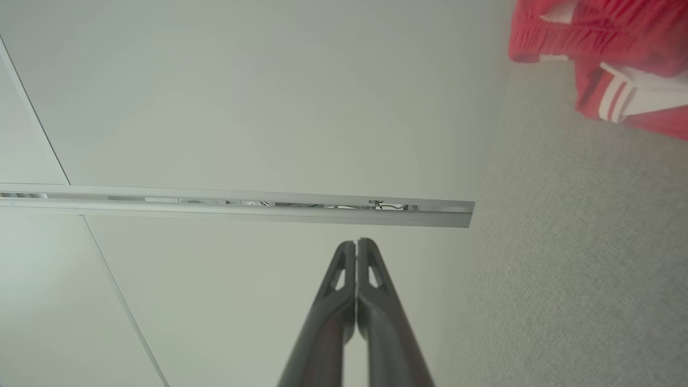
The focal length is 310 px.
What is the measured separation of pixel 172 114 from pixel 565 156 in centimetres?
51.5

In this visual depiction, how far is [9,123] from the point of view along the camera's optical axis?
49.9 cm

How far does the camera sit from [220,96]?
0.469 metres

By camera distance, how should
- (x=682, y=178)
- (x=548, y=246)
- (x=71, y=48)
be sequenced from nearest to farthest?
1. (x=682, y=178)
2. (x=548, y=246)
3. (x=71, y=48)

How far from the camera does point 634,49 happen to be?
118 mm

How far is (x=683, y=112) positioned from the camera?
124 millimetres

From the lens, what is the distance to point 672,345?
0.133m

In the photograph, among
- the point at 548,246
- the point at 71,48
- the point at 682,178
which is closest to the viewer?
the point at 682,178

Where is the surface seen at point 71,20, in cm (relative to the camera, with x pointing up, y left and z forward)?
(24.3, 38.3, 42.2)

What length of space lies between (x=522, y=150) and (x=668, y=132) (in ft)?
0.518

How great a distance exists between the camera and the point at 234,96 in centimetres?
47.0

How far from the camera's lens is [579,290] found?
198 millimetres

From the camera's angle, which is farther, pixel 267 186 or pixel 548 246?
pixel 267 186

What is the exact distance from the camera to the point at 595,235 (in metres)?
0.186

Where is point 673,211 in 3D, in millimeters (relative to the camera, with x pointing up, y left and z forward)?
(-8, -158, 136)

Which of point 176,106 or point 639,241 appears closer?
point 639,241

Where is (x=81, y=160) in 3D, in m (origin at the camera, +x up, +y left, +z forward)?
(0.056, 0.453, 0.529)

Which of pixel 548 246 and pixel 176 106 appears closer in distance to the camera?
pixel 548 246

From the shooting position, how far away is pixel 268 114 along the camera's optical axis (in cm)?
48.1

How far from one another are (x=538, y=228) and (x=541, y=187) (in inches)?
1.37

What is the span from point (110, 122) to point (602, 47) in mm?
614

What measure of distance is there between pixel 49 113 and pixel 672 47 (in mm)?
712

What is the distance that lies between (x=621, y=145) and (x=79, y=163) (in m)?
0.719
